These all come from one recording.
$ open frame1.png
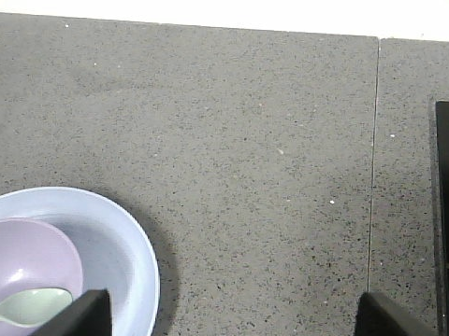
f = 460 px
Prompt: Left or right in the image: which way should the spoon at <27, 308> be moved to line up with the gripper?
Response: Right

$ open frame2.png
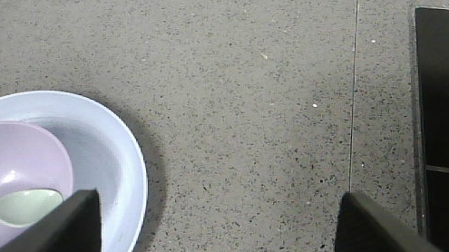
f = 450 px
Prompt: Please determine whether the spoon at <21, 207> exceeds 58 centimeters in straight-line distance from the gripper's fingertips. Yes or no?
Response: No

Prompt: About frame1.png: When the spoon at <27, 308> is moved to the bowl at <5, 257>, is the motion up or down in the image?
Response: Up

